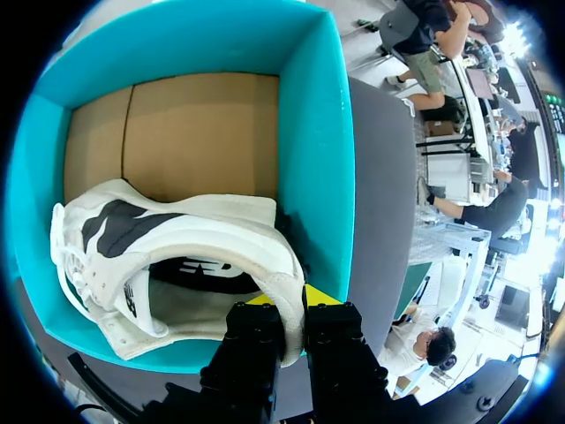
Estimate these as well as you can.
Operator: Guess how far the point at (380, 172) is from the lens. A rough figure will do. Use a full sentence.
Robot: The point at (380, 172) has a depth from the camera of 306 millimeters.
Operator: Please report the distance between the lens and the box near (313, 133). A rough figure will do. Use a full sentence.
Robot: The box near (313, 133) appears at a camera distance of 140 millimeters.
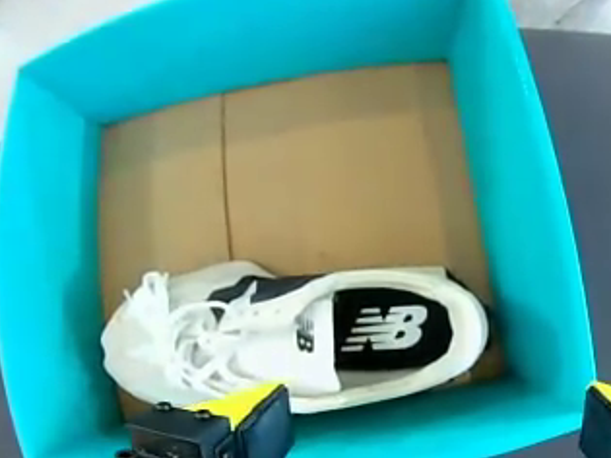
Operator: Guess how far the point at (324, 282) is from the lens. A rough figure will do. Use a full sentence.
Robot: The point at (324, 282) has a depth from the camera of 234 millimeters.
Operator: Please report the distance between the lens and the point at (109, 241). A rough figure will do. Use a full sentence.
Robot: The point at (109, 241) appears at a camera distance of 368 millimeters.
